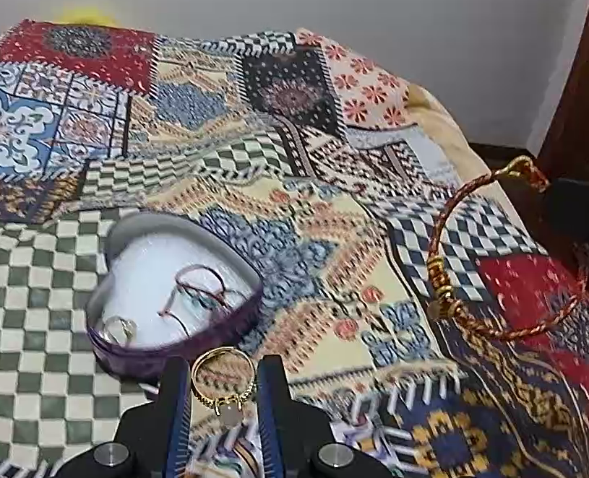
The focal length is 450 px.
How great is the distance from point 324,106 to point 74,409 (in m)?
0.553

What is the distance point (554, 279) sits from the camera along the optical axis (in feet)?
1.191

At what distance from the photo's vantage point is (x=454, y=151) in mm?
621

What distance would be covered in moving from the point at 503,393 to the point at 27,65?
0.601 meters

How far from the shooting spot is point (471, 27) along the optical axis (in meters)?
1.561

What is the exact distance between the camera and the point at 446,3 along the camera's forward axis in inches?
57.64

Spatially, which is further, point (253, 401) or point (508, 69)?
point (508, 69)

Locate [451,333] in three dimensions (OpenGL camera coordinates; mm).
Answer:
(101, -58, -267)

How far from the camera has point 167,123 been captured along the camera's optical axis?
540mm

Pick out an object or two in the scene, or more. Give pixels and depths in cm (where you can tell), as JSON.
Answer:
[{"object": "small gold ring", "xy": [223, 377]}, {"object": "patchwork-quilted bed", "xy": [500, 444], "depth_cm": 18.8}, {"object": "purple heart-shaped tin", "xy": [182, 343], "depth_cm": 21.3}]

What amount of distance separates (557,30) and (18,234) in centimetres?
224.9

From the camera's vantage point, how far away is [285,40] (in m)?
0.727

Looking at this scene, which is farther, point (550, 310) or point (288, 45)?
point (288, 45)

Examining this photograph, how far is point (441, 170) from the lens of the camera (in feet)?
1.911

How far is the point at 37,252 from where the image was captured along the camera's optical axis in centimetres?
25.3

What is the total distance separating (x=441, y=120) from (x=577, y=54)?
1605 millimetres

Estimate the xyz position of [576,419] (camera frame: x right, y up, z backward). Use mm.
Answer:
(169, -100, -206)

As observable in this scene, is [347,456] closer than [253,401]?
Yes
